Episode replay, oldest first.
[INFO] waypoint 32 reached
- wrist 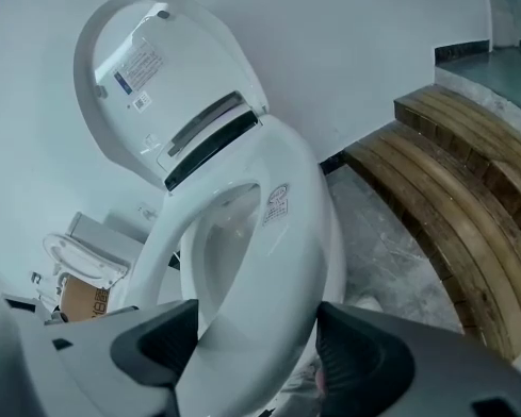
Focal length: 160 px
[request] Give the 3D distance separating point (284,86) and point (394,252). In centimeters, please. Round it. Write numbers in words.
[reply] Sixty-eight centimetres
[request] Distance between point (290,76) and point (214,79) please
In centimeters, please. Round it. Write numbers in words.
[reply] Twenty-eight centimetres
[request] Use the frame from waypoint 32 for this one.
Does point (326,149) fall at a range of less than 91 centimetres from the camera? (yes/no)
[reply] Yes
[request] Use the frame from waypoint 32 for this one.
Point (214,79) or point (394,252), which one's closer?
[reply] Point (214,79)
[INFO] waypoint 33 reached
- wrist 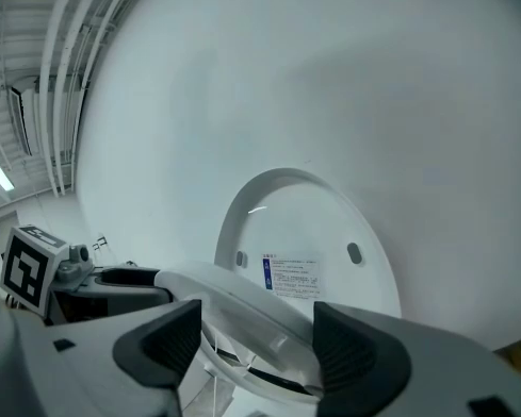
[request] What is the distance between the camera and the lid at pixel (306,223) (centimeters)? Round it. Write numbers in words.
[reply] Thirty-two centimetres
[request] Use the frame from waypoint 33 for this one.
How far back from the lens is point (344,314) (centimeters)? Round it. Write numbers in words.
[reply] Six centimetres
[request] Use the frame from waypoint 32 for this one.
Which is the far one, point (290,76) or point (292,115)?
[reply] Point (292,115)
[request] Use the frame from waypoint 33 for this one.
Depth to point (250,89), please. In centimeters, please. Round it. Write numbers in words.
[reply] Thirty-five centimetres
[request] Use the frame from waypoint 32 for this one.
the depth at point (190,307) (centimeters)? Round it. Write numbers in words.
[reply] Seven centimetres
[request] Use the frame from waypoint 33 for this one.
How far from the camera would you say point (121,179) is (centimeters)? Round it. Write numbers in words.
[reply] Eighty-three centimetres
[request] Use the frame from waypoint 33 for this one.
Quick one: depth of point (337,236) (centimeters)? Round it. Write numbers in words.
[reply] Twenty-eight centimetres
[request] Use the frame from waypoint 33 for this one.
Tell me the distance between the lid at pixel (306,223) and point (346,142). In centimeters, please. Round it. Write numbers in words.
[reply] Eighteen centimetres
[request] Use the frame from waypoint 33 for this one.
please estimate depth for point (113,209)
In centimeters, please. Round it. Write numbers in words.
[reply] One hundred five centimetres
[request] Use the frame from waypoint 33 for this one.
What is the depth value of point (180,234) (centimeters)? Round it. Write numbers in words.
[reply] Sixty-two centimetres
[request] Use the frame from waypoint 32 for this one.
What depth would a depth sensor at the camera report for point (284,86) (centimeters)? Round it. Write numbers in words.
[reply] Forty-nine centimetres
